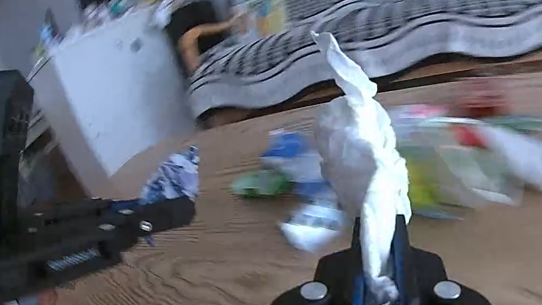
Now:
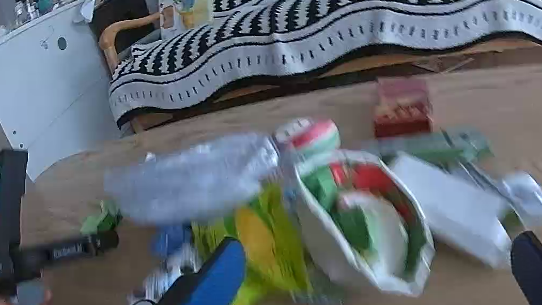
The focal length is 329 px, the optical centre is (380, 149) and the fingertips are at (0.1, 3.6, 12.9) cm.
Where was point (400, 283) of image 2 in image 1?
[501, 196]
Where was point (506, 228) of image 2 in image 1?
out of view
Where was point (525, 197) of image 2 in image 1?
out of view
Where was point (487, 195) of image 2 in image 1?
out of view
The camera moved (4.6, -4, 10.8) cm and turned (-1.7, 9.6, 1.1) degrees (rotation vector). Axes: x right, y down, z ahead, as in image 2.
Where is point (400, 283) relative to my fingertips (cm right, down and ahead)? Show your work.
In image 1: (501, 196)
Lens distortion: small
With the camera's turn undone = (501, 196) rotated by (1.7, -9.6, -1.1) degrees = (442, 182)
Shift in y = 182 - 283 = -101 px
Pixels from centre = 182 - 149 = 33 px
Depth = (focal length × move down - pixels from centre × move ahead) / shift = (329 × (-4) - 33 × 10.8) / (-101) = (-1316 - 356.4) / (-101) = -1672.4 / (-101) = 16.6 cm
Right of the camera ≈ 1.1 cm
Down from the camera ≈ 7.2 cm
Offset = (right, down, depth) - fingertips = (1.1, 7.2, 16.6) - (0.1, 3.6, 12.9) = (1.0, 3.6, 3.7) cm
Between the fingers? no
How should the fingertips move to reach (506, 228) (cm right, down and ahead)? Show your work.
In image 1: out of view, so can't triangulate
Depth ≈ 18.4 cm
Right of the camera ≈ 7.6 cm
Down from the camera ≈ 4.7 cm
Offset = (right, down, depth) - fingertips = (7.6, 4.7, 18.4) - (0.1, 3.6, 12.9) = (7.5, 1.1, 5.5) cm
Between the fingers? no
